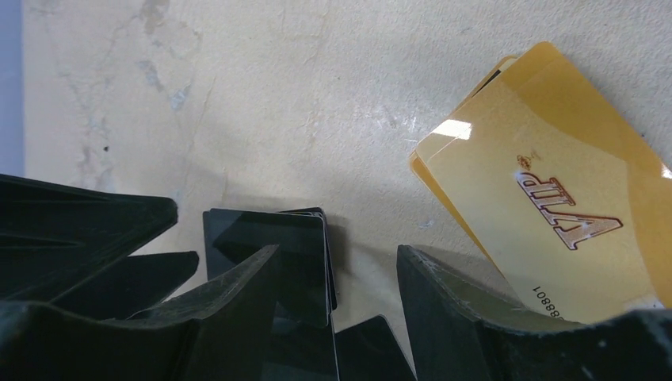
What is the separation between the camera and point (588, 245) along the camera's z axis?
0.10 meters

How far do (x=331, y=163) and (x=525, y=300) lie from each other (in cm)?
10.1

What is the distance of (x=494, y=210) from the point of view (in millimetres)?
117

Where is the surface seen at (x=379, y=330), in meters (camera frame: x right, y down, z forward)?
(0.018, 0.064, 0.164)

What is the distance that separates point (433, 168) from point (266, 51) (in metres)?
0.12

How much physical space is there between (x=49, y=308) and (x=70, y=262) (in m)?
0.12

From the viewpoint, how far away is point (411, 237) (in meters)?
0.15

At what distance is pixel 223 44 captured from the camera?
0.20 meters

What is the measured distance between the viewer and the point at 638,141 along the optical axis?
94mm

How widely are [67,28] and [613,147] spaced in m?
0.44

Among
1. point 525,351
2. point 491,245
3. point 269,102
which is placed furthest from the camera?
point 269,102

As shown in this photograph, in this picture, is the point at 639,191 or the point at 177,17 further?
the point at 177,17

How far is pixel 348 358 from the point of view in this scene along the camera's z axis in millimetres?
176

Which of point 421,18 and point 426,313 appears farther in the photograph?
point 421,18

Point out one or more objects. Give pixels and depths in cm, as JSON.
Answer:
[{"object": "table", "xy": [317, 95], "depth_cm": 17.1}]

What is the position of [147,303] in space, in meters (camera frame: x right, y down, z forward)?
(-0.104, 0.058, 0.182)

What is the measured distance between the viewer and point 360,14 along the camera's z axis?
0.503 ft

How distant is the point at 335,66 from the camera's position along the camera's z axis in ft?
0.54
